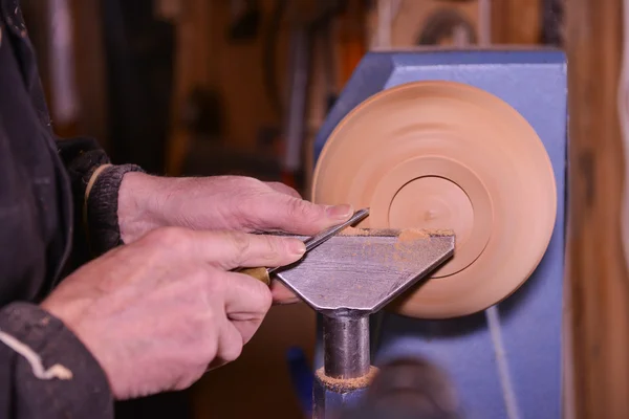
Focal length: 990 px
* **deeper of the wood turning chisel and the dark jacket sleeve at x=100, y=193:** The dark jacket sleeve
* **width (the wood lathe):** 28.5 cm
* **estimated width of the spinning wood blank:** 18.1 cm
* **range to the knitted cuff:** 87.4 cm
